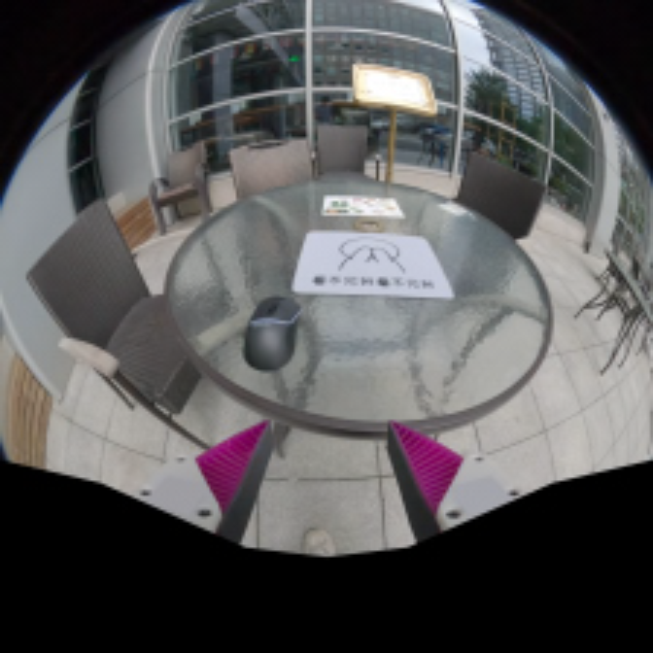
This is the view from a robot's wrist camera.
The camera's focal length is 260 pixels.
Guess how far the point at x=284, y=517 is from the lens. Answer in millimeters.
734mm

What's the z-distance of the point at x=532, y=427 from the camera (millimeters)?
911mm

How far off is the point at x=284, y=269 from the point at x=532, y=427 (millimeters)?
1391mm

Find the depth of the point at x=190, y=176. Answer in millimeters.
2320mm

Which one's nearer, the point at x=284, y=269 or the point at x=220, y=223?
the point at x=284, y=269

Guess how far the point at x=362, y=427 is from the lens. Answer in millimeters.
251mm

